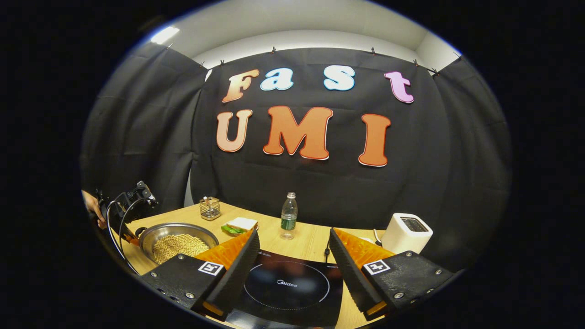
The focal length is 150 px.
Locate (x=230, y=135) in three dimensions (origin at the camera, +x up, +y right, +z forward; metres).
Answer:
(0.315, -0.378, 0.870)

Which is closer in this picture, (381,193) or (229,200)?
(381,193)

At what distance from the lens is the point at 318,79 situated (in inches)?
25.27

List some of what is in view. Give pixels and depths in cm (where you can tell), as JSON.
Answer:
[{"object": "pot", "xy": [178, 237]}, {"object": "white toaster", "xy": [406, 233], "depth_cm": 29.7}, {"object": "cooktop", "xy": [288, 283]}]

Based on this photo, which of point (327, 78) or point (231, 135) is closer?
point (327, 78)

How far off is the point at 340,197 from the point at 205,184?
2.819 ft

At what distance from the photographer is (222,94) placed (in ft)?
2.787

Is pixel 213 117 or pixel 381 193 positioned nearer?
pixel 381 193

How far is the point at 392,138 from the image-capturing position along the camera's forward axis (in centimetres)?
57.8

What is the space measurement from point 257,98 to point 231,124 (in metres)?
0.246

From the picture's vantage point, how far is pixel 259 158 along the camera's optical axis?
0.820m

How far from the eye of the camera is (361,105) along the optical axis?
599mm

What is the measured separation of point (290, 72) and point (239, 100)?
0.379 meters

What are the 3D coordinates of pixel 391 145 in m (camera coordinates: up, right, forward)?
(0.182, 0.484, 0.584)

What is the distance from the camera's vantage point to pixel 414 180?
55.9 cm

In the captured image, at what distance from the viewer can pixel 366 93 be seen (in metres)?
0.578

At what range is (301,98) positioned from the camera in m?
0.690

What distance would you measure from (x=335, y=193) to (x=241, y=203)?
580mm
